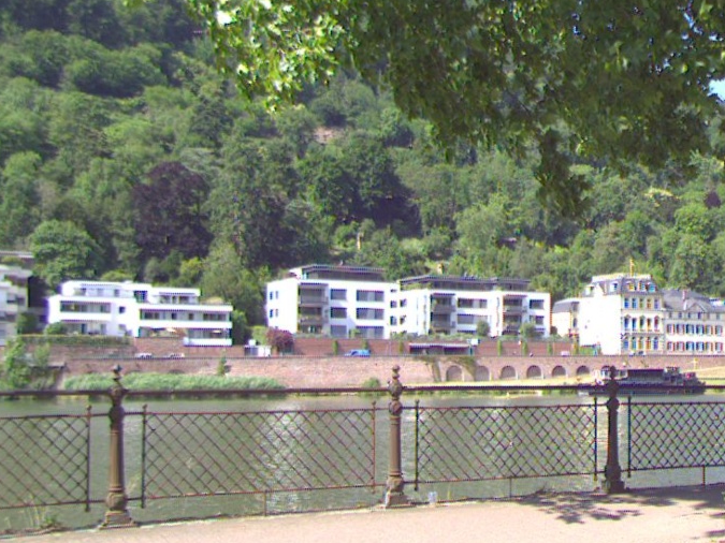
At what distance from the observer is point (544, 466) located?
10.7 m

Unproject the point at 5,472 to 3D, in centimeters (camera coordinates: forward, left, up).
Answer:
(893, 278, -155)

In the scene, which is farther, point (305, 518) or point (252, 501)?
point (252, 501)

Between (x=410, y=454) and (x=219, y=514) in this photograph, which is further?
(x=410, y=454)

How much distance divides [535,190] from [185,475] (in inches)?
169

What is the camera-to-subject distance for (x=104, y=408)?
924 cm

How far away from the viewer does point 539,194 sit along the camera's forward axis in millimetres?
10773

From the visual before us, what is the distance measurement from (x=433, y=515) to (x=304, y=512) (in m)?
1.13

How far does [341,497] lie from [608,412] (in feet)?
9.88

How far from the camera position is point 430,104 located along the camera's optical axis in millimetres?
9445

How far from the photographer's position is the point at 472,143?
9.06 metres

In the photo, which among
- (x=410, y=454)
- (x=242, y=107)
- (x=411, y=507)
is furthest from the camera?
(x=410, y=454)

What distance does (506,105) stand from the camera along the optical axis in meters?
10.3

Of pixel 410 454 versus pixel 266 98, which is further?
pixel 410 454

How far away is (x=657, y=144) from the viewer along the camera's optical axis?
16525mm

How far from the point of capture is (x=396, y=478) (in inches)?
397

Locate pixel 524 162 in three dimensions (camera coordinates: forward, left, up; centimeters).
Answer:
(1031, -158, 102)

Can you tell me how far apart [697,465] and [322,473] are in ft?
14.5

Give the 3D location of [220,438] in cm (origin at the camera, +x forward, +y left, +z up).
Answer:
(971, 123, -144)

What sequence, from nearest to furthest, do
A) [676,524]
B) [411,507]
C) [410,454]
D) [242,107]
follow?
[676,524], [242,107], [411,507], [410,454]

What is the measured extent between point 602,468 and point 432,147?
3720mm

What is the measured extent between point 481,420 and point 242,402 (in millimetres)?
2386

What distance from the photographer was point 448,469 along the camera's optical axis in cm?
1048
